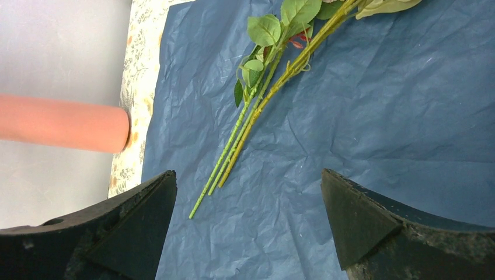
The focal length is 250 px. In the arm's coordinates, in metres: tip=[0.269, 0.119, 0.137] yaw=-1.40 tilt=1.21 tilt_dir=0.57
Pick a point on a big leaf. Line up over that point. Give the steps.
Big leaf: at (263, 25)
Going straight down, the gripper lands at: (345, 177)
Offset right in the picture ≈ -0.042 m
Offset up in the picture ≈ 0.146 m
Picture right, in the arm's axes = (cos(yaw), sin(yaw)) = (cos(-1.40), sin(-1.40)) = (0.170, -0.985)
Picture up, in the arm's axes = (-sin(yaw), cos(yaw)) = (0.985, 0.170)
Move = offset right · picture right + offset up · picture up = -0.042 · (0.170, -0.985) + 0.146 · (0.985, 0.170) = (0.137, 0.066) m
Target = tip + move = (0.269, 0.119) + (0.137, 0.066) = (0.406, 0.185) m
Length of the move = √(0.137² + 0.066²) = 0.152 m
Already lined up (within 0.02 m)? 0.152 ≥ 0.02, so no
